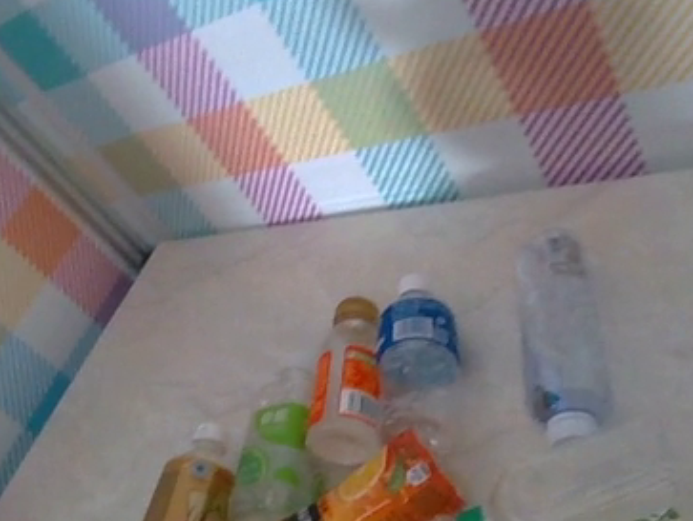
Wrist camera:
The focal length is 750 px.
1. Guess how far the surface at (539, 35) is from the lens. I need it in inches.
About 23.7 in
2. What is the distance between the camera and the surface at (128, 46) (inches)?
About 30.2 in
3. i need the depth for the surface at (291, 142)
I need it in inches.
About 31.2 in
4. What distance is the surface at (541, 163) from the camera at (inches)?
About 27.4 in
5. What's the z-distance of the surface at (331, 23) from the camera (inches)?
About 26.0 in
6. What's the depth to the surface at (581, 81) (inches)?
About 24.3 in
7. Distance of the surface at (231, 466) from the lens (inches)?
About 25.7 in
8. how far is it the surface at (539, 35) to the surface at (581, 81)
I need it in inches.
About 2.0 in
